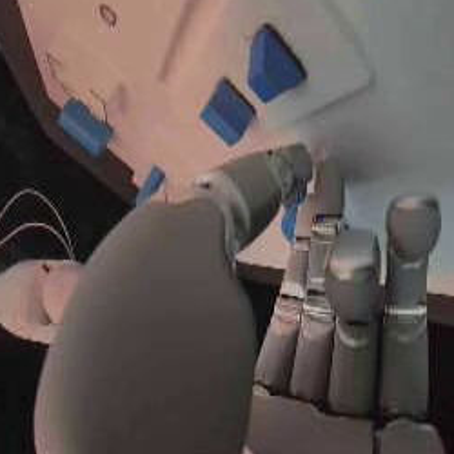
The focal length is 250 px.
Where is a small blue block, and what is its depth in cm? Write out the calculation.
Pixel: (275, 69)
Endpoints: (253, 45), (287, 90)
Size in pixels = sqrt((287 - 253)^2 + (90 - 45)^2) = 56 px
Actual size ≈ 1.9 cm
Distance from the camera = focal length * actual size / size in pixels = 250 * 1.9 / 56 = 8.5 cm
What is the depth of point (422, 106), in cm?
7.4
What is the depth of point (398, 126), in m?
0.088
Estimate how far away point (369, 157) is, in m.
0.111
